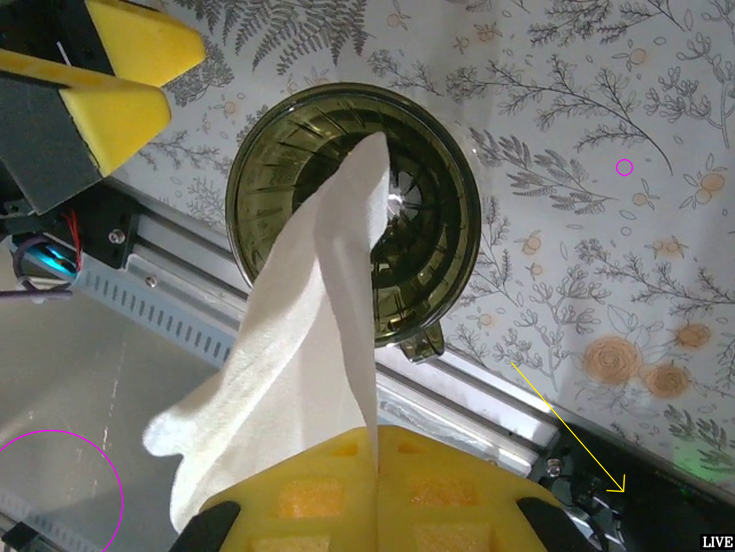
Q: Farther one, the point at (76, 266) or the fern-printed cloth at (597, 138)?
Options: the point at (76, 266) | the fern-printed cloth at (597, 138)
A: the point at (76, 266)
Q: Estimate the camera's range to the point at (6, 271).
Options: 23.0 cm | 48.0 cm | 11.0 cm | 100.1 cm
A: 48.0 cm
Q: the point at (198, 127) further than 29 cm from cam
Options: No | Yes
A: Yes
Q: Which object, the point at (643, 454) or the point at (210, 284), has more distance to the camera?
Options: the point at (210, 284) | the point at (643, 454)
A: the point at (210, 284)
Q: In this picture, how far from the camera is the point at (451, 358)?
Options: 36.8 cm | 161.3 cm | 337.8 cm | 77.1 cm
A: 36.8 cm
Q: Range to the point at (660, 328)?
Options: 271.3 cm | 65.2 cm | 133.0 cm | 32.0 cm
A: 32.0 cm
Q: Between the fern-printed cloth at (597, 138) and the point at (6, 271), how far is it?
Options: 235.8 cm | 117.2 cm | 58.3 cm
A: 58.3 cm
